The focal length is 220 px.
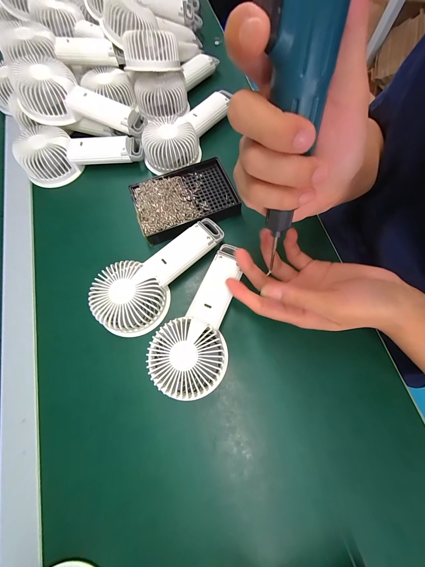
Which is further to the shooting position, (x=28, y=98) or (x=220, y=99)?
(x=220, y=99)

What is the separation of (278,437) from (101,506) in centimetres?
19.0

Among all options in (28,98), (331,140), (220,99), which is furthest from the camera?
(220,99)

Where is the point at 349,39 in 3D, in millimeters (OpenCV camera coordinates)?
(73, -128, 113)

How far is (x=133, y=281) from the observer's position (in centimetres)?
24.4

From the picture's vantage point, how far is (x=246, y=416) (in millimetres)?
233

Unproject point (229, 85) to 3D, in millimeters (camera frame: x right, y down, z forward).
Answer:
(33, -376, 411)

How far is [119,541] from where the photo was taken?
206mm

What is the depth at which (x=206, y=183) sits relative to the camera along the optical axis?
0.316 m

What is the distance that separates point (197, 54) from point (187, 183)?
26.8 cm

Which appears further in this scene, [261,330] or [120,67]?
[120,67]

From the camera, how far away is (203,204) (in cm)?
30.5

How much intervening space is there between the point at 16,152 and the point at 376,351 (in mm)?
528

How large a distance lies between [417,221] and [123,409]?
0.393 metres

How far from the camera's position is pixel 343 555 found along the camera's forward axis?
7.99 inches

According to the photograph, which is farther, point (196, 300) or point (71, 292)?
point (71, 292)

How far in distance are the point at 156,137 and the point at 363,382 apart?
41.4 cm

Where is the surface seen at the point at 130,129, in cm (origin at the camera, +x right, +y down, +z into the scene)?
(-12.2, -22.8, 32.4)

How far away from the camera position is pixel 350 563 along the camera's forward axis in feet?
0.650

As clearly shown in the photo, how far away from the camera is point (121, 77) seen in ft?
1.166

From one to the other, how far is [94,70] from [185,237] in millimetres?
328

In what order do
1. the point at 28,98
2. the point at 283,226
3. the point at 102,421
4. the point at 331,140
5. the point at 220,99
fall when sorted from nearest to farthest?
1. the point at 331,140
2. the point at 283,226
3. the point at 102,421
4. the point at 28,98
5. the point at 220,99

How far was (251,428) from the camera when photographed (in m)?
0.232
